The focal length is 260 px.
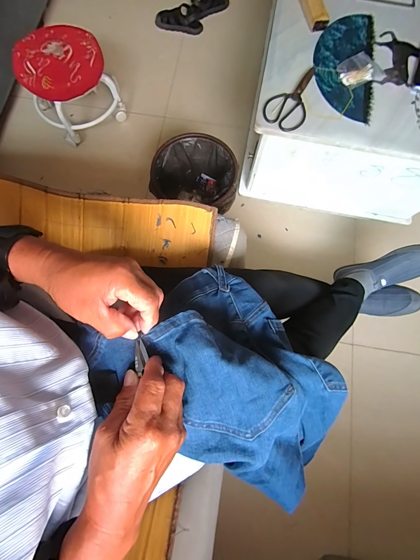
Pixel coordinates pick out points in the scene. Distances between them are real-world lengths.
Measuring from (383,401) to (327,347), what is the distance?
1.756 feet

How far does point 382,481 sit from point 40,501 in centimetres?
105.2

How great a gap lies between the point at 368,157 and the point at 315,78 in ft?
0.77

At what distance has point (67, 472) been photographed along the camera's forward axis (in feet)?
0.79

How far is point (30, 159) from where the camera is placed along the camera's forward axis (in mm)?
1047

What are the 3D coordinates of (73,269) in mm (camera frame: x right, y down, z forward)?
(-137, -11, 260)

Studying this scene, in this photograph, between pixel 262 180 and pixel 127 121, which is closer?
pixel 262 180

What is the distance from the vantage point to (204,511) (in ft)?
1.45

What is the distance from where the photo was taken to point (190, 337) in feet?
1.05

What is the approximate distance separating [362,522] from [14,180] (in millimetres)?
1315

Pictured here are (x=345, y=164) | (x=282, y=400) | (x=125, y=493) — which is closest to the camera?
(x=125, y=493)

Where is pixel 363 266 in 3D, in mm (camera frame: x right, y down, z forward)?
(446, -40, 748)

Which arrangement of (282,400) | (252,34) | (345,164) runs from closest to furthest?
(282,400), (345,164), (252,34)

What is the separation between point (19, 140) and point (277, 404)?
130.5 centimetres

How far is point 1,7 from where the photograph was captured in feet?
2.92

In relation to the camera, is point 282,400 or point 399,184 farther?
point 399,184

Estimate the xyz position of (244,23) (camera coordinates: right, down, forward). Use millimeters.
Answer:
(159, -1188, 1159)

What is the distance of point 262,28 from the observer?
1140mm

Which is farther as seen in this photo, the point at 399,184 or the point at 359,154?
the point at 399,184

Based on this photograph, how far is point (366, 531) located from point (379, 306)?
2.294ft

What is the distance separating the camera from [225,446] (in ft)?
1.07

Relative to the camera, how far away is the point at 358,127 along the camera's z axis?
60.7 centimetres

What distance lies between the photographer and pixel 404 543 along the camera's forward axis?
0.79 metres
